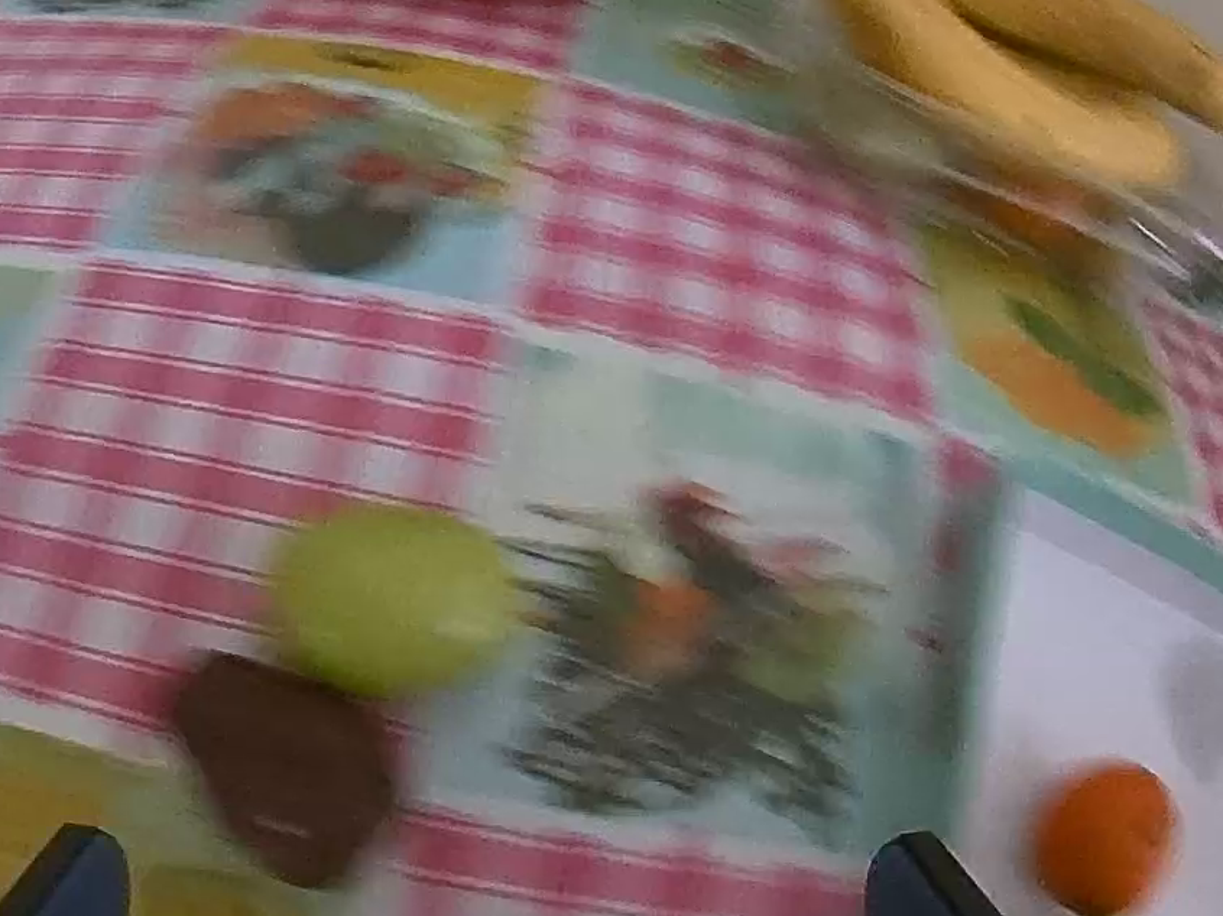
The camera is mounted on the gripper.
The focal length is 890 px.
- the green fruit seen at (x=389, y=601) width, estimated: 1.9 inches.
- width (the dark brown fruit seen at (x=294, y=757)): 1.3 inches.
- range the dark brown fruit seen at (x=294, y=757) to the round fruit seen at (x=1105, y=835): 7.0 inches.
